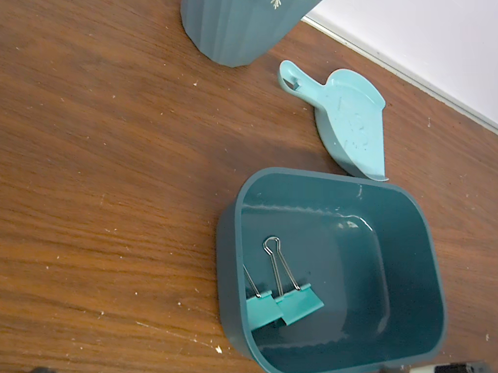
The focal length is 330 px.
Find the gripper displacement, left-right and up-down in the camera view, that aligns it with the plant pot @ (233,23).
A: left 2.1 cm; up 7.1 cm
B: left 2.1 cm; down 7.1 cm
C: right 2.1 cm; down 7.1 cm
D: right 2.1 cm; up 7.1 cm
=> D
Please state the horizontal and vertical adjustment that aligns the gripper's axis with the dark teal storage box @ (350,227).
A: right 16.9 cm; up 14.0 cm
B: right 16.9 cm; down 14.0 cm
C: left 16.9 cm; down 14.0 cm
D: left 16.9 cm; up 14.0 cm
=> B
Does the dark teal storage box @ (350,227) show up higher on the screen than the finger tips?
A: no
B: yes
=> B
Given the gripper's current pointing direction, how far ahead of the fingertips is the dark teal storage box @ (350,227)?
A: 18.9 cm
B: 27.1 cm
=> B
